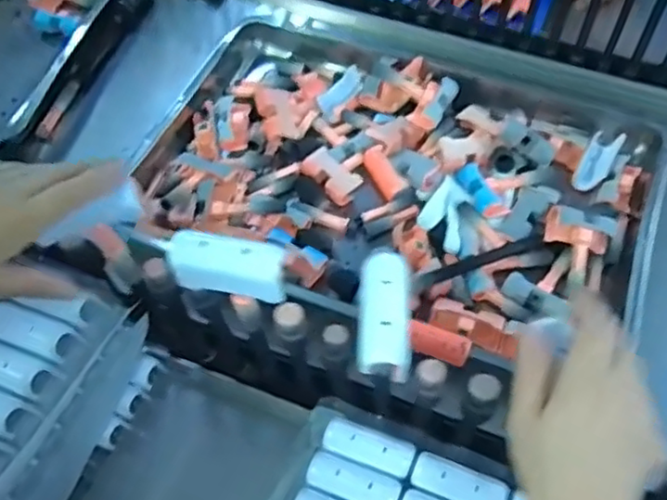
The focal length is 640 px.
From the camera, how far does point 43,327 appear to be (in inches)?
20.25

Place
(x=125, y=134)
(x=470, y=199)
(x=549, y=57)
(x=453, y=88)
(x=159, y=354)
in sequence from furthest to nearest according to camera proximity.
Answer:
(x=125, y=134), (x=549, y=57), (x=453, y=88), (x=470, y=199), (x=159, y=354)

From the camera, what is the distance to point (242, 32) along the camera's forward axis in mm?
895

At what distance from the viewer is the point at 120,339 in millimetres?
558

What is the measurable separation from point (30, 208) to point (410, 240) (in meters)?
0.400

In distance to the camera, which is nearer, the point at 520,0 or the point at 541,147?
the point at 541,147

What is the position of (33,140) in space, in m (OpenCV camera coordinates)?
(-0.381, -0.139, 0.838)

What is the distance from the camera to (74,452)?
20.59 inches

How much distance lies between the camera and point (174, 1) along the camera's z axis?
1071 millimetres

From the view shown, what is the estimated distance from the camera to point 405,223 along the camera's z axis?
726 millimetres

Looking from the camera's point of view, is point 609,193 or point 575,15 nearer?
point 609,193

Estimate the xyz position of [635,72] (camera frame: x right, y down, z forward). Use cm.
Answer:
(41.9, -24.5, 87.4)

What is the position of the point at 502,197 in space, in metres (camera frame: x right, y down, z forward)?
(0.197, -0.061, 0.737)

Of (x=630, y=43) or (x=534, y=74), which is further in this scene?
(x=534, y=74)

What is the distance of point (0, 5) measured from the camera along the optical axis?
1.014m

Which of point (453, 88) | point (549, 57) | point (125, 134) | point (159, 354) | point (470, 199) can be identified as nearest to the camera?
point (159, 354)

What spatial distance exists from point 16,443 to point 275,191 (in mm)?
402

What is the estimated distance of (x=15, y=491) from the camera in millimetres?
499

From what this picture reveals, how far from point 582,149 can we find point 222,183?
44.3 cm

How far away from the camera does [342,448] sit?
52.2 centimetres

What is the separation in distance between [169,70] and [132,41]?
0.352 feet

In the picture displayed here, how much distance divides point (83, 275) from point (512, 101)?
59.2 centimetres

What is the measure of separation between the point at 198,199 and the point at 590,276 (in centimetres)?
44.5
